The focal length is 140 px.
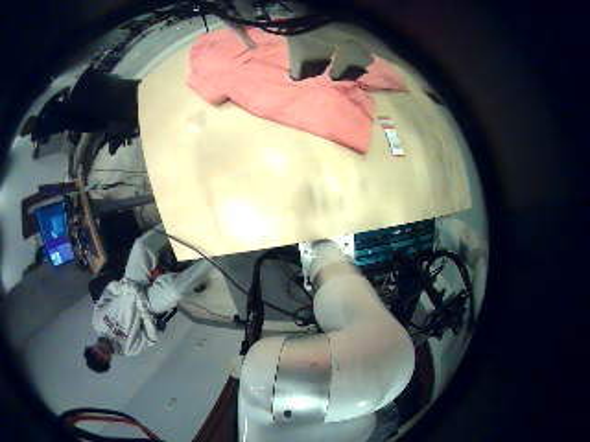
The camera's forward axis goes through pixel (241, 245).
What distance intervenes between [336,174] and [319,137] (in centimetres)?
7.8

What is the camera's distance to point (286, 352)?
98mm

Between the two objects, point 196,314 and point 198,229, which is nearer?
point 198,229

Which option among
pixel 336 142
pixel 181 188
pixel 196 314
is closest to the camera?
pixel 336 142

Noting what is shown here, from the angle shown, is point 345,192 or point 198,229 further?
point 198,229

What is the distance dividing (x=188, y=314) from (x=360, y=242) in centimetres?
219.9

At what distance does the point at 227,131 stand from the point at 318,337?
377 millimetres

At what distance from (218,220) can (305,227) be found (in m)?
0.20

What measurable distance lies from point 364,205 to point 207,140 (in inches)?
14.35

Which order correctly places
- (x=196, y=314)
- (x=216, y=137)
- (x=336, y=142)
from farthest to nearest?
(x=196, y=314) → (x=216, y=137) → (x=336, y=142)

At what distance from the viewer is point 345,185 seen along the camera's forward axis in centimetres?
21.0

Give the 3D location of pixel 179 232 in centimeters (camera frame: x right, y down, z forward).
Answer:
(-18.3, -3.6, 39.1)

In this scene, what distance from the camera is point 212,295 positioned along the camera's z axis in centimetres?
154.2

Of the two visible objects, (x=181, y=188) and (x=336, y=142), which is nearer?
(x=336, y=142)

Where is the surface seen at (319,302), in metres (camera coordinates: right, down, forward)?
(0.105, 0.078, 0.160)

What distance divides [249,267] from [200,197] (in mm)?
345

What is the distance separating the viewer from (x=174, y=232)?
0.40 m

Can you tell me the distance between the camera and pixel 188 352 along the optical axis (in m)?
1.29

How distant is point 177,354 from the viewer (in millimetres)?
1268

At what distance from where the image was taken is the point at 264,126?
0.22 m

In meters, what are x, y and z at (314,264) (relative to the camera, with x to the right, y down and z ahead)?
(0.146, 0.039, 0.254)

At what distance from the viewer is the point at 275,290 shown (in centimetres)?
55.7

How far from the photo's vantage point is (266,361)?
9.8cm
